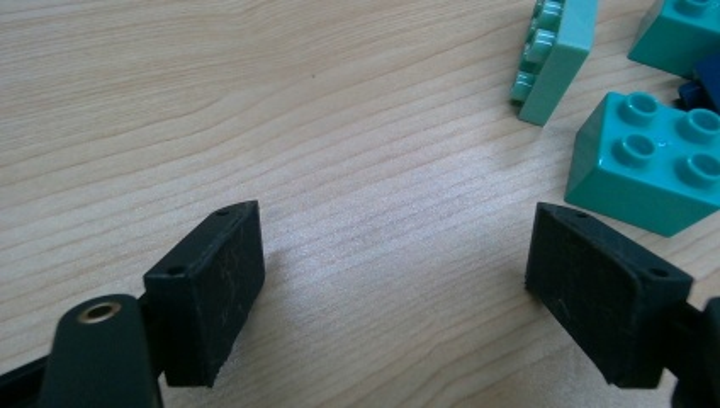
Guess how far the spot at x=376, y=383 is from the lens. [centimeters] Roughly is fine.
Around 9 cm.
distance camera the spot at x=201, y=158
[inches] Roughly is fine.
About 5 in from the camera.
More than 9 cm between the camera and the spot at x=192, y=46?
Yep.
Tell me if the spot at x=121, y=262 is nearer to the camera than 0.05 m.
Nope.
